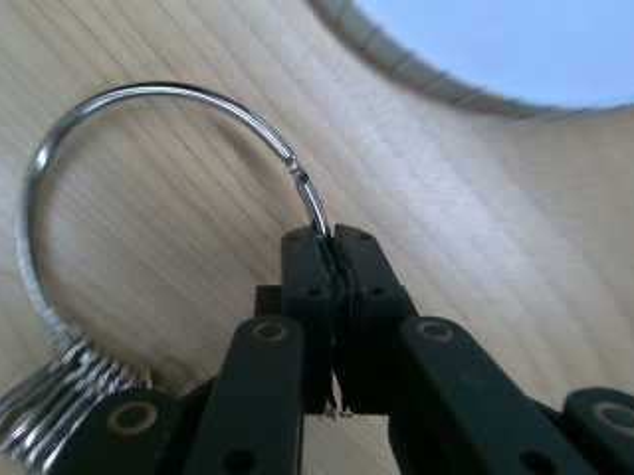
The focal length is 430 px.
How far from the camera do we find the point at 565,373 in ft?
0.47

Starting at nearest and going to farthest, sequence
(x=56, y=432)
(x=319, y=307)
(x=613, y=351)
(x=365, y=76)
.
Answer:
(x=319, y=307) < (x=56, y=432) < (x=365, y=76) < (x=613, y=351)

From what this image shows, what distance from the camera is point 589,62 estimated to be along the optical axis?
0.12 m

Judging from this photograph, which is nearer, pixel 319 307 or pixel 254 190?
pixel 319 307

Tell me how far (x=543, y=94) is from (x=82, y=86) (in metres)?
0.12

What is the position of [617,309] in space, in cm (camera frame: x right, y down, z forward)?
(9.5, 2.3, 14.3)

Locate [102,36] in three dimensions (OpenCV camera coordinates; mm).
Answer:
(-59, -55, 113)

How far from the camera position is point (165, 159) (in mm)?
119

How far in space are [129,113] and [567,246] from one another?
0.447ft

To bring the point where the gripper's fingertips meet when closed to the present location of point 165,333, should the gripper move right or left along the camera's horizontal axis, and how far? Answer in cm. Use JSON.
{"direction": "left", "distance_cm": 4.7}

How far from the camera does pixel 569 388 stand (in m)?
0.14

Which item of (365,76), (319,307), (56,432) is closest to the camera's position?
(319,307)

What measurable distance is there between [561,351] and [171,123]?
139 mm

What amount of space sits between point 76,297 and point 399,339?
96mm

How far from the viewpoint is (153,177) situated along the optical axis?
0.12 m

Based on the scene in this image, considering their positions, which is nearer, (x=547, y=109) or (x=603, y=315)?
(x=547, y=109)

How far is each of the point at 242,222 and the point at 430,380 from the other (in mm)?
77

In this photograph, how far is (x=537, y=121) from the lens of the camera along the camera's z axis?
131 mm

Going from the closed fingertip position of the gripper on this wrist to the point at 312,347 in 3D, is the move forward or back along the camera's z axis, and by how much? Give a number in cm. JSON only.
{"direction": "back", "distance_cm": 3.3}

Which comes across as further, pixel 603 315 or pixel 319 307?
pixel 603 315

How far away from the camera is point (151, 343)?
12.5cm

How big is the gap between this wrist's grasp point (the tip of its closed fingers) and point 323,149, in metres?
0.04

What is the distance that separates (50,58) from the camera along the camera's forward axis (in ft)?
0.37

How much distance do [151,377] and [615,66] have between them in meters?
0.15

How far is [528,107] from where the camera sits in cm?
11.9

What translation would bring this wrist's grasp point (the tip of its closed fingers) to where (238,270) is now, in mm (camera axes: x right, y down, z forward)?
(-24, 1, 13)

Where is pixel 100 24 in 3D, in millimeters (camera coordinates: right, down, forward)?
(-59, -58, 112)
